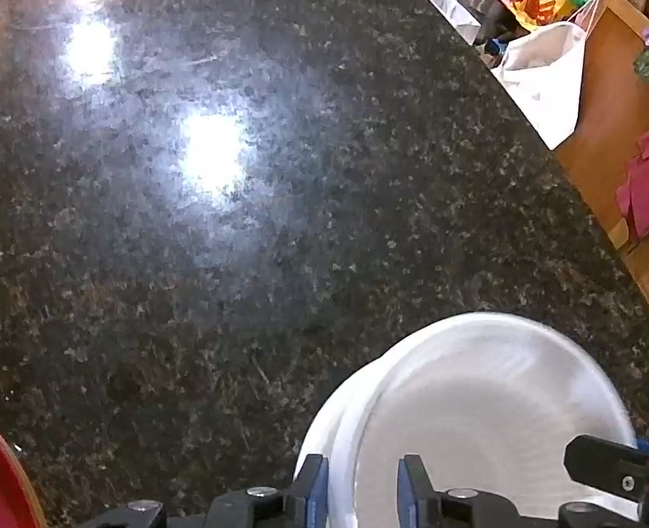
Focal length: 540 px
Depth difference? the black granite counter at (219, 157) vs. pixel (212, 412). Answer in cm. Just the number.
9.2

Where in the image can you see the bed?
Not in this picture

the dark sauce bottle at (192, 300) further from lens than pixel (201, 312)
Not found

